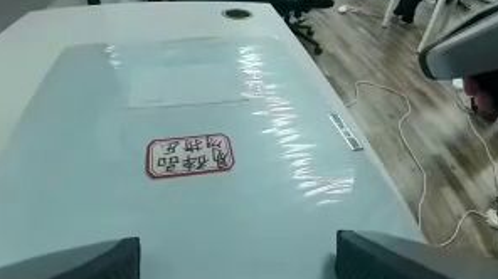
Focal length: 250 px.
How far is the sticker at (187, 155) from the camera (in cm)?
21.6
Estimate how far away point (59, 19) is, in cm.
46.5
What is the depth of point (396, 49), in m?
2.18
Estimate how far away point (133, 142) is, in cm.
22.1
